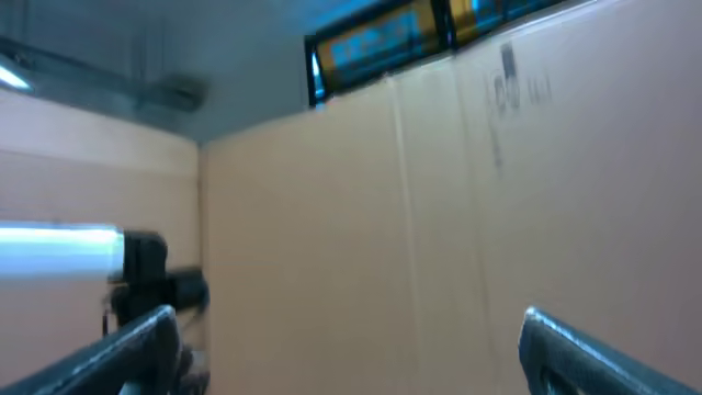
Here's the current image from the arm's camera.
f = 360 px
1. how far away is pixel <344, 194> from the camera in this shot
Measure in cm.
Approximately 81 cm.
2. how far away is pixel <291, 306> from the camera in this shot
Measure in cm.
Approximately 87 cm.
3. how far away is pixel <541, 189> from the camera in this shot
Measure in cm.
Approximately 60 cm.
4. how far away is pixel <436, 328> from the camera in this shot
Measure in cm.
Approximately 68 cm.
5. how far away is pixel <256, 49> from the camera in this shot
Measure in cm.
Approximately 226 cm.
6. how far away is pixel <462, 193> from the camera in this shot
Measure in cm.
Approximately 68 cm.
